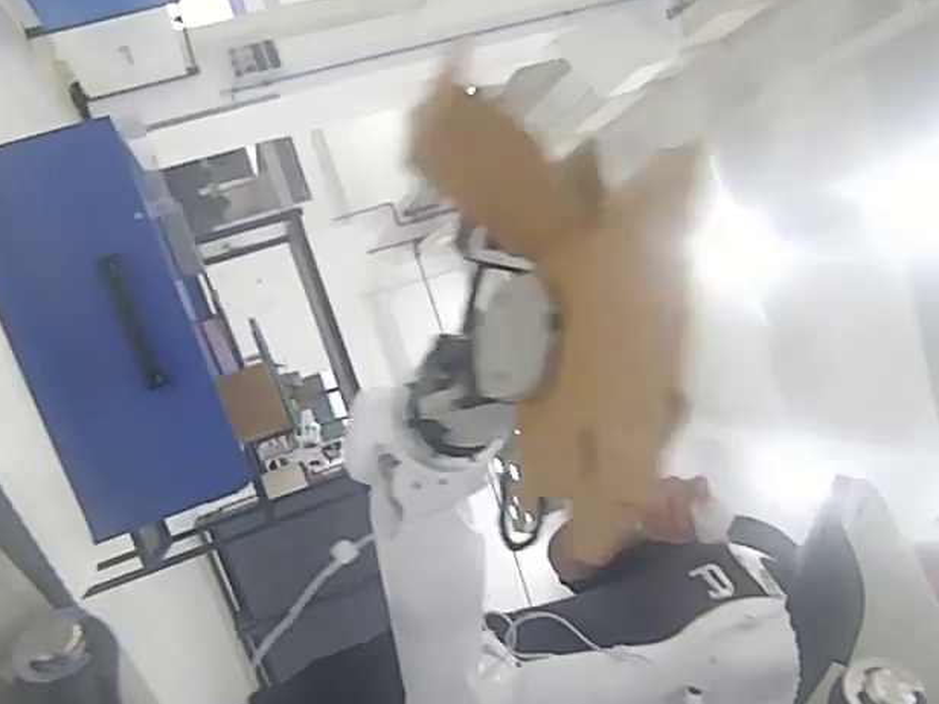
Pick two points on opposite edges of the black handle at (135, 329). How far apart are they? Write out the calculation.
Physical size ≈ 13.7 cm
Opposite edges: (108, 255), (157, 388)
Size in pixels = √((157 − 108)² + (388 − 255)²) = 142 px
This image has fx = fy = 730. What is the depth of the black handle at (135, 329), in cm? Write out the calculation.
Depth = focal length × physical size / size in pixels = 730 × 13.7 / 142 = 70.4 cm
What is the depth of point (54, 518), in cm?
59.7
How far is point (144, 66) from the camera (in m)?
5.33
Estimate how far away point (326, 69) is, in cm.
578.4
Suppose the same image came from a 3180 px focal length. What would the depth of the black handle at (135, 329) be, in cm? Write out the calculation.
Depth = focal length × physical size / size in pixels = 3180 × 13.7 / 142 = 306.8 cm
